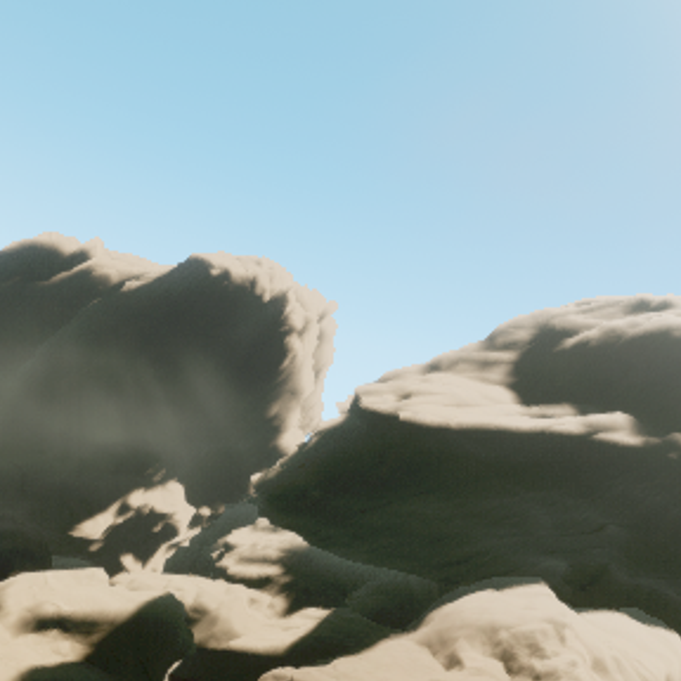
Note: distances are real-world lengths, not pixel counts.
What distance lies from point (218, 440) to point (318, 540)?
1422 inches

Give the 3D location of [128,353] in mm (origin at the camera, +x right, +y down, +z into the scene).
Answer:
(-15943, 1382, 59724)

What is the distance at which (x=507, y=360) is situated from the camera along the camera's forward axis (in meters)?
36.9

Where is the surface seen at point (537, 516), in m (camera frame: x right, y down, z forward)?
(8.90, 8.00, 32.61)

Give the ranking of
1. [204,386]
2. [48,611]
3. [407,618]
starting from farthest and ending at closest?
[204,386] > [407,618] > [48,611]

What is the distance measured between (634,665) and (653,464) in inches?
442

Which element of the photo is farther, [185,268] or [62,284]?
[62,284]

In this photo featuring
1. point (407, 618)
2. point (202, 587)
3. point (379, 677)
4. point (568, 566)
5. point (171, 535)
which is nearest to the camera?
point (379, 677)

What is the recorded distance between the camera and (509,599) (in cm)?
2205

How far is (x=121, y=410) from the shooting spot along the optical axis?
5905cm

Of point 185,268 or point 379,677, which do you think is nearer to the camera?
point 379,677

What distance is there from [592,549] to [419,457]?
428 inches

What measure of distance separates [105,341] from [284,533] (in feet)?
67.1

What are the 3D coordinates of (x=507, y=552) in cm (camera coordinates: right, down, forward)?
(815, 1037, 3525)

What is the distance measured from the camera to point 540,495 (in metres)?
31.0

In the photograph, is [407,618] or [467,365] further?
[407,618]

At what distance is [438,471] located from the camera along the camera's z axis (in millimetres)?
30214

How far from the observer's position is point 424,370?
35.4 metres

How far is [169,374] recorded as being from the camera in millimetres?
59759

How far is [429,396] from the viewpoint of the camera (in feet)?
103

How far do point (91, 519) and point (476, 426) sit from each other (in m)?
34.3

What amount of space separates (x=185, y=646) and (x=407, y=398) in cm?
1563

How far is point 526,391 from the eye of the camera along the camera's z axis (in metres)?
35.0
